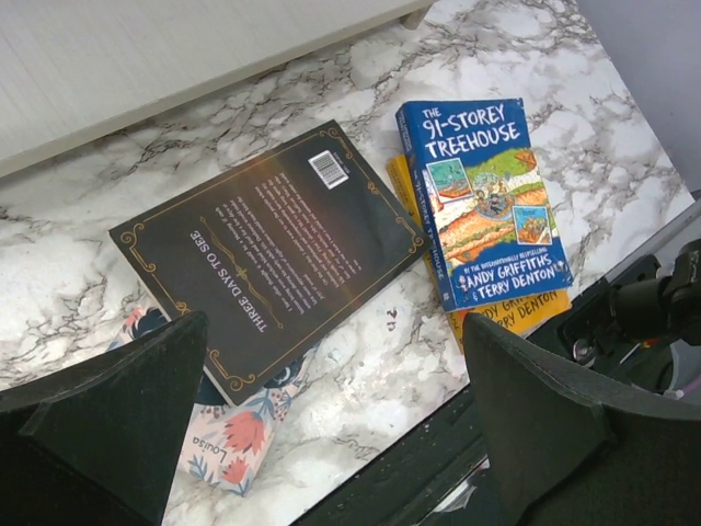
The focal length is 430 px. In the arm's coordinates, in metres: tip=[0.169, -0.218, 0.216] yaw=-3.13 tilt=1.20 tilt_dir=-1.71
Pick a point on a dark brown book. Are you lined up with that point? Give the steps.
Dark brown book: pixel (276, 247)
Going straight down, the gripper lands at: (256, 362)
Error right in the picture ≈ 0.009 m
Error up in the picture ≈ 0.087 m
Picture right, in the arm's axes = (cos(yaw), sin(yaw)) = (cos(-3.13), sin(-3.13)) = (-1.000, -0.012)
Picture up, in the arm's axes = (-sin(yaw), cos(yaw)) = (0.012, -1.000)
Move = error right × picture right + error up × picture up = 0.009 × (-1.000, -0.012) + 0.087 × (0.012, -1.000) = (-0.008, -0.087) m
Goal = tip + move = (0.169, -0.218) + (-0.008, -0.087) = (0.161, -0.305) m
Distance to move = √((-0.008)² + (-0.087)²) = 0.087 m
Lined up (within 0.02 m)? 0.087 ≥ 0.02, so no
